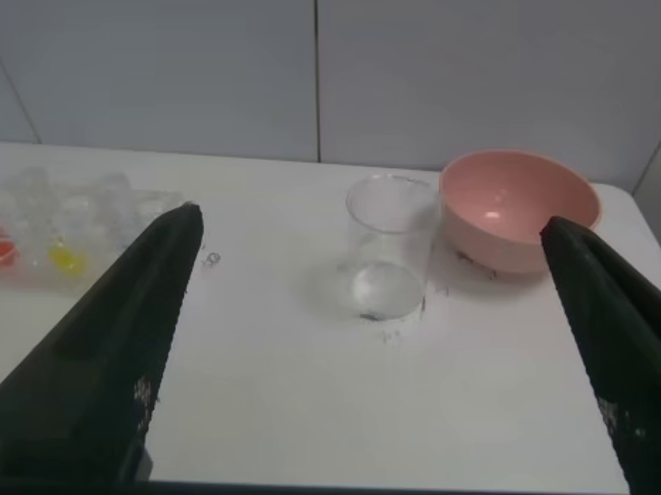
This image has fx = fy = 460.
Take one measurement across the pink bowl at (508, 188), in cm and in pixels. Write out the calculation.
Physical span ≈ 14.5 cm
Edges: (445, 211), (599, 211)
Span in the image = 599 − 445 = 154 px
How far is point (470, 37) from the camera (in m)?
0.472
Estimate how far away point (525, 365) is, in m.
0.379
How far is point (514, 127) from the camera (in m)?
0.535
